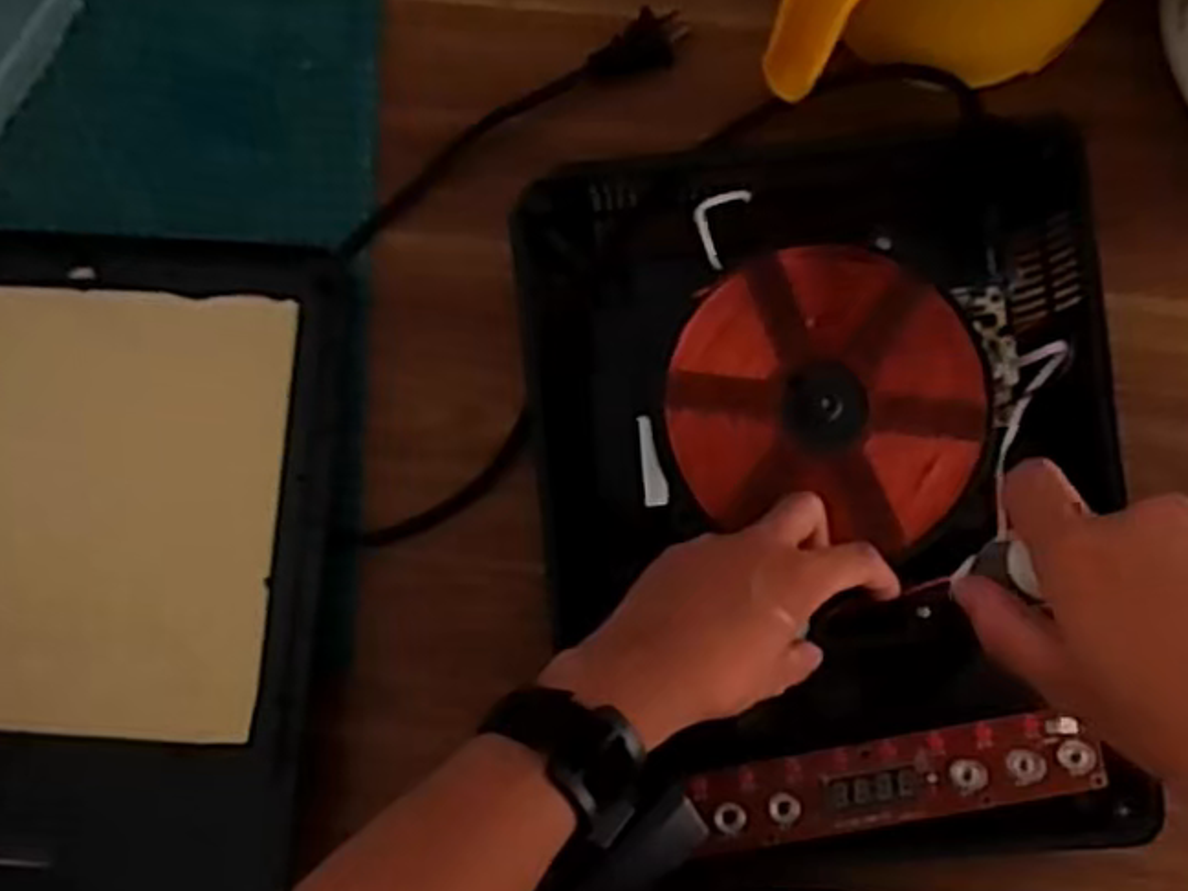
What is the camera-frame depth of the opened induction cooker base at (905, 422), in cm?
57.0
